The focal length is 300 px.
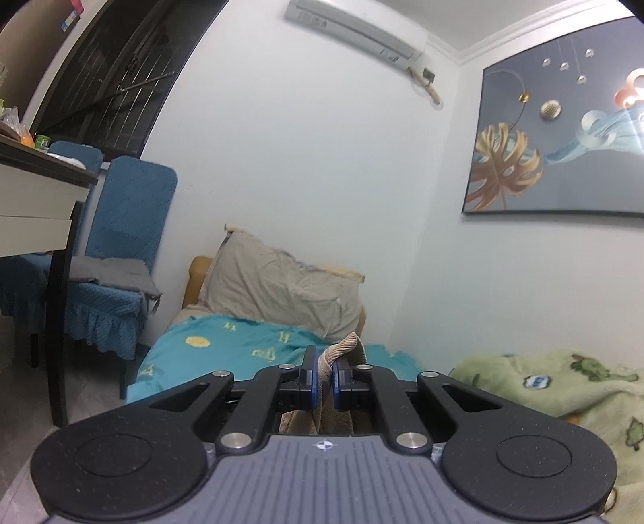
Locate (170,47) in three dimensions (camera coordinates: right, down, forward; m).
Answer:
(-0.883, -1.322, 1.136)

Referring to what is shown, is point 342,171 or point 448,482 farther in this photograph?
point 342,171

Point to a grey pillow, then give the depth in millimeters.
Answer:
(278, 290), 1182 millimeters

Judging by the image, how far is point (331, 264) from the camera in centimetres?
146.7

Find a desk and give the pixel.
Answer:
[36, 193]

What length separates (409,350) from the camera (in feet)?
4.84

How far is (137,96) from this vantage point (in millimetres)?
1113

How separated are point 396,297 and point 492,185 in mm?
787

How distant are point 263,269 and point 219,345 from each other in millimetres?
453

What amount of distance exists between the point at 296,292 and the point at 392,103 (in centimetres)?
119.7

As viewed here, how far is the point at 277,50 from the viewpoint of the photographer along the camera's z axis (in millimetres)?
1239

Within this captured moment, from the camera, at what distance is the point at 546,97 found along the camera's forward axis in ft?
2.86

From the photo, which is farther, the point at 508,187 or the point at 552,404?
the point at 508,187

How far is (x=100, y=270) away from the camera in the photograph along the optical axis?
0.90 meters

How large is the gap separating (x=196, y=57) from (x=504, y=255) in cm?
175.3

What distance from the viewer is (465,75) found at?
1.48 metres

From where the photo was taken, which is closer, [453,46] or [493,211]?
[493,211]

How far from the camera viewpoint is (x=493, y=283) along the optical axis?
1.09 metres

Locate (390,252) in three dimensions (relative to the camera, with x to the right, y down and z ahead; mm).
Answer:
(346, -146, 1568)

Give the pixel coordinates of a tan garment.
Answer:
[342, 350]
